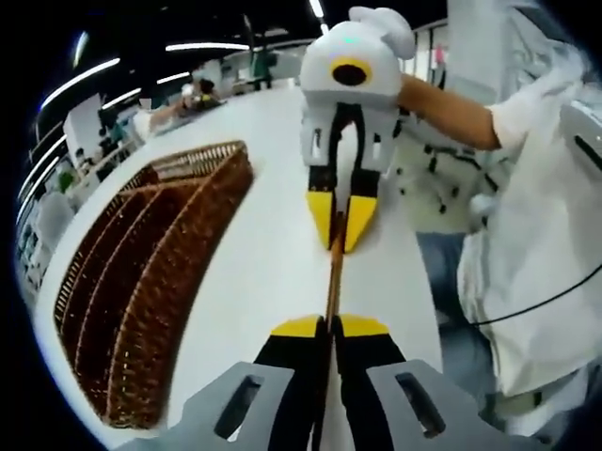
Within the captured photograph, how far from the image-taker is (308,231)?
0.188m

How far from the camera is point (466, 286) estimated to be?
302mm

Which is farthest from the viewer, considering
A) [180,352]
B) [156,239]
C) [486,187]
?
[486,187]

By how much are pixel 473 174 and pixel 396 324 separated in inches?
91.37

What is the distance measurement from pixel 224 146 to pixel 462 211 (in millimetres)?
1564

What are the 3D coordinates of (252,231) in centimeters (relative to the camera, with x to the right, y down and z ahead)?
(-6.5, 0.0, 19.2)

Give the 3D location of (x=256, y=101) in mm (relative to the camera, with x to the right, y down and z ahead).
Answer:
(-333, -704, 870)

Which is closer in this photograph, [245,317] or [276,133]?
[245,317]

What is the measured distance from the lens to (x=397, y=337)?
0.384ft

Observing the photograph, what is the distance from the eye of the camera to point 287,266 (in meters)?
0.163

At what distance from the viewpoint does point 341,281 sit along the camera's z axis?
15.1 centimetres

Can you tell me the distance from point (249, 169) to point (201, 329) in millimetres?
204

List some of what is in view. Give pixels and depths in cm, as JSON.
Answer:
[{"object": "white worktop", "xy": [272, 244], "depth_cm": 18.0}, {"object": "thin brown utensil", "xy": [334, 272], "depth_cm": 15.4}]

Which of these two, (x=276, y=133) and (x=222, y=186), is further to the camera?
(x=276, y=133)

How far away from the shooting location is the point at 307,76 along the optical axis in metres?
0.112

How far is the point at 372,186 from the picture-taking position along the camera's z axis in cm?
15.3

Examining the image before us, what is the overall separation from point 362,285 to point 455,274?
321 mm

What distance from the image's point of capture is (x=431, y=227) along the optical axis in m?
1.130
